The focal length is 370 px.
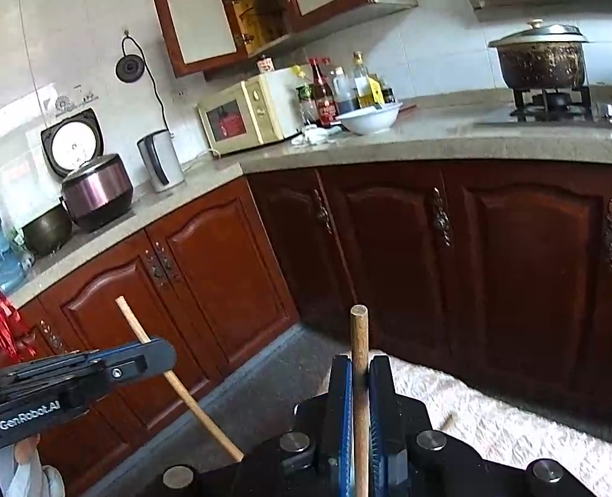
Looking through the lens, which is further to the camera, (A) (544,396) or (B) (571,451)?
(A) (544,396)

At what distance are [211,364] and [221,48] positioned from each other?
1.285m

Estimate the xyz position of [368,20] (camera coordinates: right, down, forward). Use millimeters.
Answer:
(216, -902, 1257)

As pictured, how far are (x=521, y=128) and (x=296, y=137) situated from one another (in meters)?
0.954

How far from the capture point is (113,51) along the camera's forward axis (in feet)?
4.687

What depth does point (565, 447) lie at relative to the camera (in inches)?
11.38

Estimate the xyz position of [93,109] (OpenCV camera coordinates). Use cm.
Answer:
(-98.7, -64.2, 143.3)

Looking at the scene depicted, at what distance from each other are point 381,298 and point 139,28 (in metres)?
1.681

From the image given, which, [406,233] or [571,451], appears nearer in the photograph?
[571,451]

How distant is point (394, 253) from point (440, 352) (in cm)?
35.5

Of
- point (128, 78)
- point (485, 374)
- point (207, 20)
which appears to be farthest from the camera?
point (128, 78)

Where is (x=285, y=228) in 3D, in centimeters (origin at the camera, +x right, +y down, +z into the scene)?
(-7.4, -7.2, 134.9)

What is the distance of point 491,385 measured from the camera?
0.971 m

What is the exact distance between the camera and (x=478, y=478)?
0.057 m

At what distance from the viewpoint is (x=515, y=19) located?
88.7 centimetres

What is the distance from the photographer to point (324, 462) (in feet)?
0.232

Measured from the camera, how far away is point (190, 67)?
1.322m

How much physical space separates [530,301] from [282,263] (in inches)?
38.10

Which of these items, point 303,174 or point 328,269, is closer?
point 303,174

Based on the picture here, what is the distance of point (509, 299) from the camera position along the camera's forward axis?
79.2cm

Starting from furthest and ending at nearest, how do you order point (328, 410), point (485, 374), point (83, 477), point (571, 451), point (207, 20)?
point (207, 20) > point (83, 477) > point (485, 374) > point (571, 451) > point (328, 410)

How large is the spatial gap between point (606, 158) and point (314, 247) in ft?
3.107

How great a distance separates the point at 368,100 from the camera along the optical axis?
47.34 inches
